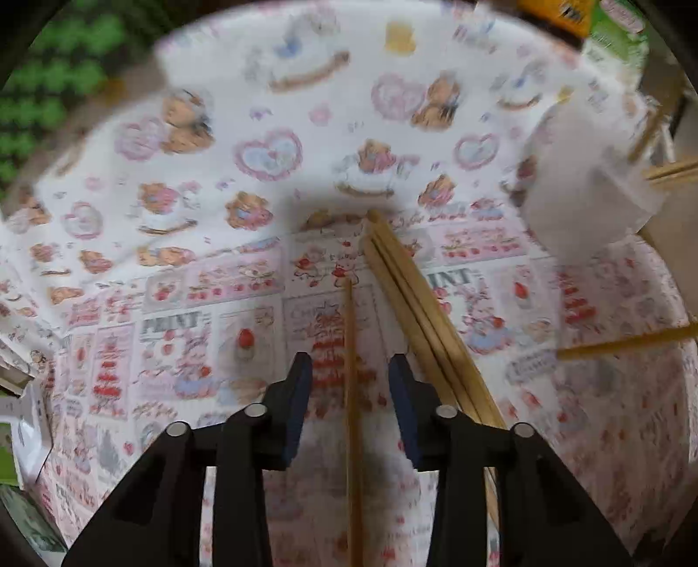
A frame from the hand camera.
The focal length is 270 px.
Input: How far apart, point to point, are pixel (133, 357) and pixel (432, 160)? In millimetres, please.
Output: 240 mm
Input: How far apart, point to point, are pixel (328, 227) and pixel (306, 494)? In millimetres, please.
Output: 163 mm
Input: How far apart, point to point, are pixel (178, 206) and pixel (280, 425)? In millimetres, please.
Output: 134 mm
Input: How far is pixel (133, 357) from where the picture was taken? In millimetres, please.
Output: 138 mm
Input: Does pixel (306, 494) sit beyond the 51 mm mark from the camera? (yes/no)
Output: Yes
Input: the depth at pixel (280, 425)? In millimetres, please.
Output: 73 mm
Input: What's the distance from my viewpoint to pixel (328, 227)? In millimetres, please.
Output: 180 mm
Input: Depth estimate for pixel (432, 160), please. In millimetres, please.
Output: 148 mm
